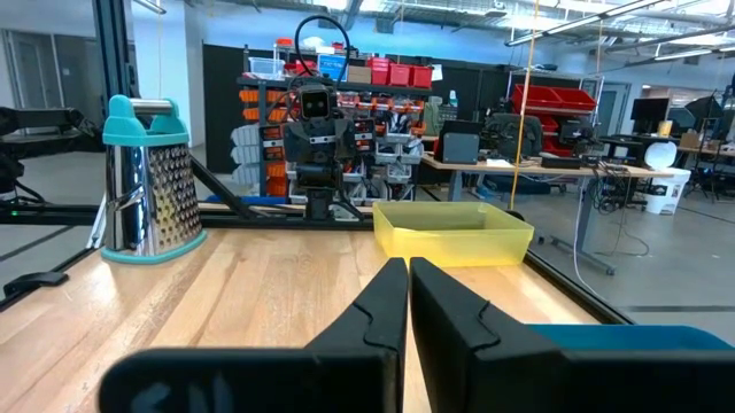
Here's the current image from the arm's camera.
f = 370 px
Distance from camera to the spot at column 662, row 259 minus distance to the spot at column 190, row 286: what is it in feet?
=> By about 8.5 feet.
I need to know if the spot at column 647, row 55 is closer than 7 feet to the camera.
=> no
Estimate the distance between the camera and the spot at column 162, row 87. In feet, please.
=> The camera is 15.4 feet from the spot at column 162, row 87.
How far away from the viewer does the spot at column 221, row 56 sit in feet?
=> Roughly 13.8 feet.
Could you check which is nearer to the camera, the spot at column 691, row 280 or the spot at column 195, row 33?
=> It looks like the spot at column 691, row 280 is nearer.
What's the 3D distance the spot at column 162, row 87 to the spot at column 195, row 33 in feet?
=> Around 2.7 feet, point to point.
